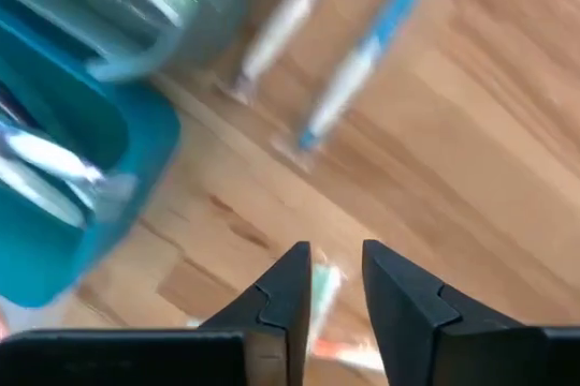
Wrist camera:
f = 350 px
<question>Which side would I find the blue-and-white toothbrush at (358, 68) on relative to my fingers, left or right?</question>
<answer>For the blue-and-white toothbrush at (358, 68), it's right.</answer>
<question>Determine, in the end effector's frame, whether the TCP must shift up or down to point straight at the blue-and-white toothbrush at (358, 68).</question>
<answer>It's up in the gripper's frame.</answer>
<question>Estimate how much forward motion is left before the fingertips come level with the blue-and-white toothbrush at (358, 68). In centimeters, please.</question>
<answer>Close to 10.4 cm.</answer>
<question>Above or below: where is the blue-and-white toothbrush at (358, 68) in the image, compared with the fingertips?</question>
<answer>The blue-and-white toothbrush at (358, 68) appears above the fingertips in the image.</answer>
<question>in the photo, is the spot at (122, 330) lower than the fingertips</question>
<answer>Yes.</answer>
